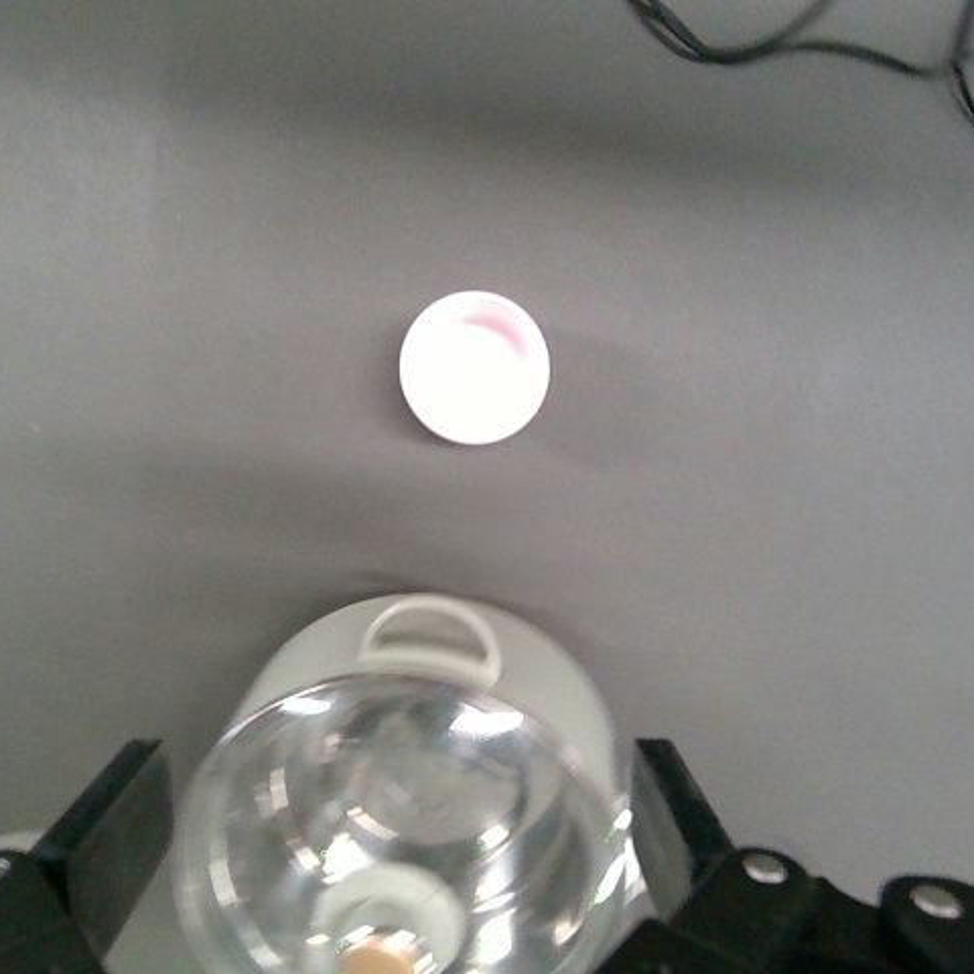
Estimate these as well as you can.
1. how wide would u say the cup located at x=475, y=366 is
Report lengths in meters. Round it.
roughly 0.09 meters
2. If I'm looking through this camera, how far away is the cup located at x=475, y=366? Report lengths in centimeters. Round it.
roughly 48 centimeters
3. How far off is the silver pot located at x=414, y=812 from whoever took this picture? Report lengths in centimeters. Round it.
roughly 53 centimeters
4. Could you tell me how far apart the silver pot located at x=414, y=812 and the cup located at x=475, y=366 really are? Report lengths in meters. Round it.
roughly 0.30 meters
